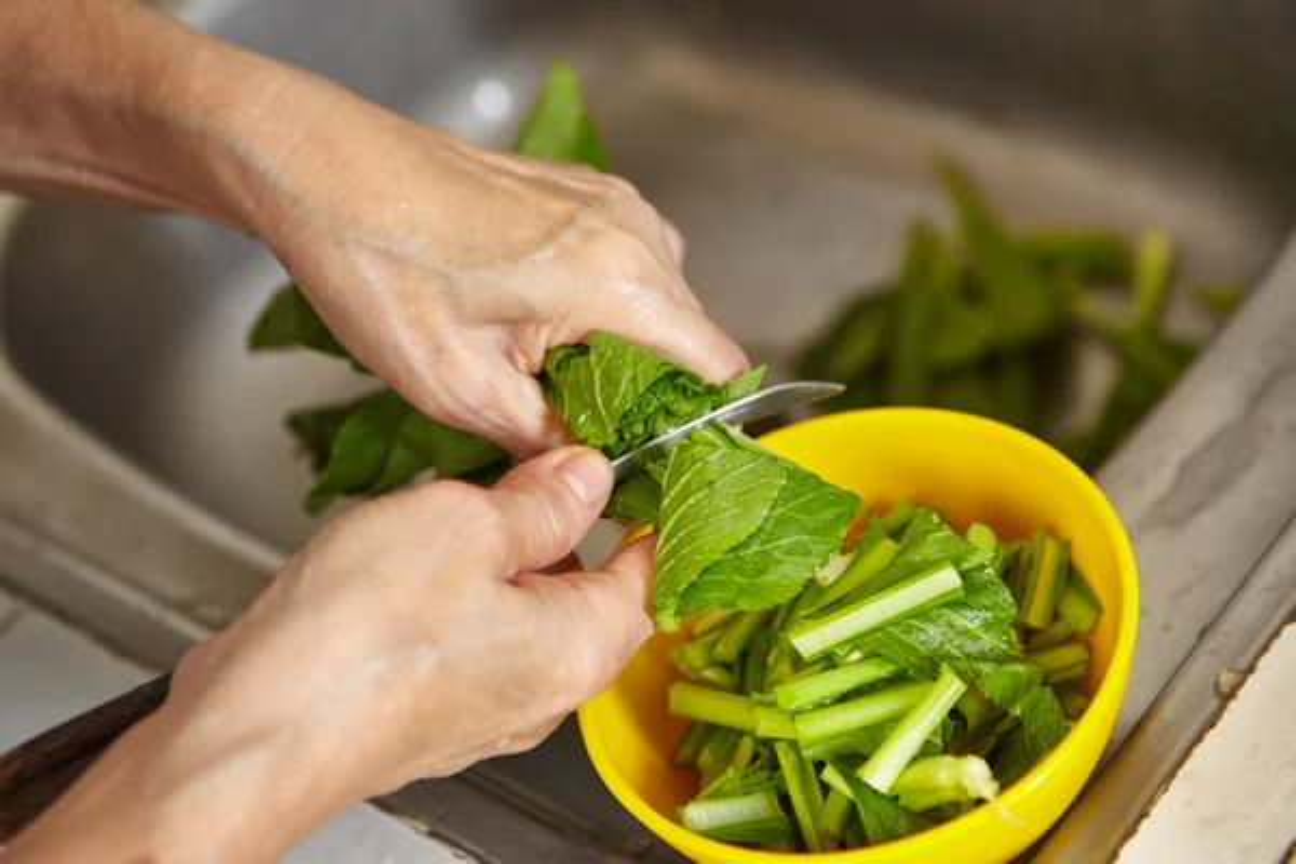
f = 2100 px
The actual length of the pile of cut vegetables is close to 111 millimeters.
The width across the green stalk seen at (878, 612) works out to 7 millimeters.
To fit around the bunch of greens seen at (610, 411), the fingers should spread 87 millimeters.
